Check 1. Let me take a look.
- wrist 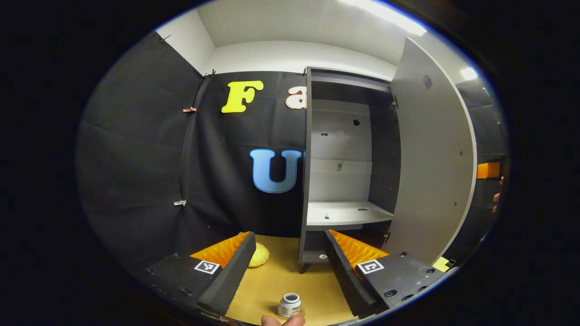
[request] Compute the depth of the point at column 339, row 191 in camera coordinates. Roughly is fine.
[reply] ~0.71 meters.
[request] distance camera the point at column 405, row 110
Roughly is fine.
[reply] ~0.36 meters.
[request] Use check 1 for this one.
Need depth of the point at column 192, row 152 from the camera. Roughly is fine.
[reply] ~0.82 meters.
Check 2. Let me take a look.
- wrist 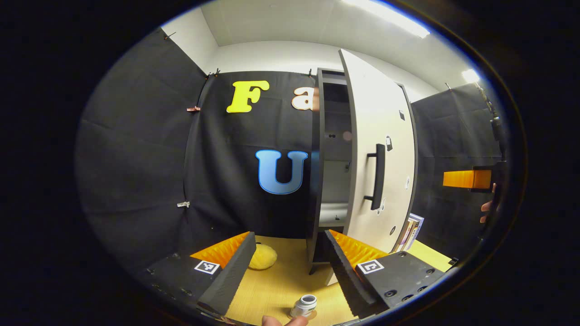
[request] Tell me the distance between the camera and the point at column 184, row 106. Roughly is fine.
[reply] ~0.69 meters.
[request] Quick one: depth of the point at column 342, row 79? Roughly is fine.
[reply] ~0.45 meters.
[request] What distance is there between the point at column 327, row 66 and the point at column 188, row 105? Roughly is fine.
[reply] ~1.14 meters.
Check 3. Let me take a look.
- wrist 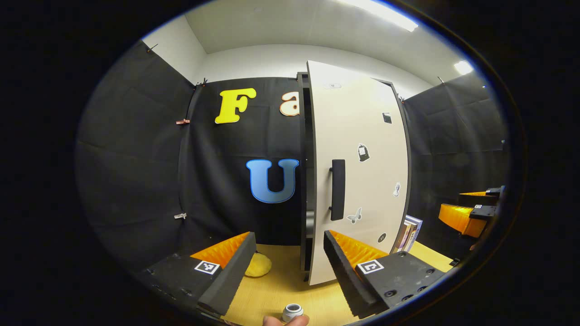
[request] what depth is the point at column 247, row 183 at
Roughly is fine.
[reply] ~0.86 meters.
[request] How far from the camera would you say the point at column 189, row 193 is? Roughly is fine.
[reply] ~0.79 meters.
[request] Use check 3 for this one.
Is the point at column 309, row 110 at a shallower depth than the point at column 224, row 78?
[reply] Yes.
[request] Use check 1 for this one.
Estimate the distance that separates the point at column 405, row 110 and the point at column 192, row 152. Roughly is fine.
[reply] ~1.17 meters.
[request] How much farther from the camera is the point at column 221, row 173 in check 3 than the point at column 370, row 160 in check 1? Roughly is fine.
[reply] 0.15 meters.
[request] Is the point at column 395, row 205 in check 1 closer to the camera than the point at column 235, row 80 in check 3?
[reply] Yes.
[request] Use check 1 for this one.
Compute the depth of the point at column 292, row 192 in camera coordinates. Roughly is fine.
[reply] ~0.89 meters.
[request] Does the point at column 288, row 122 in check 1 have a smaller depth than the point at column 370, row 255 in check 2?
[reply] No.
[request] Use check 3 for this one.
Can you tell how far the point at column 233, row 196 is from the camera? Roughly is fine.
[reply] ~0.85 meters.
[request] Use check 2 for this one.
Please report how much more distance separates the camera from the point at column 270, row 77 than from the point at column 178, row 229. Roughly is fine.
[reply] ~0.28 meters.
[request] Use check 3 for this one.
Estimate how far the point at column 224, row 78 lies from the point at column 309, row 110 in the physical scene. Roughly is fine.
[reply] ~0.98 meters.
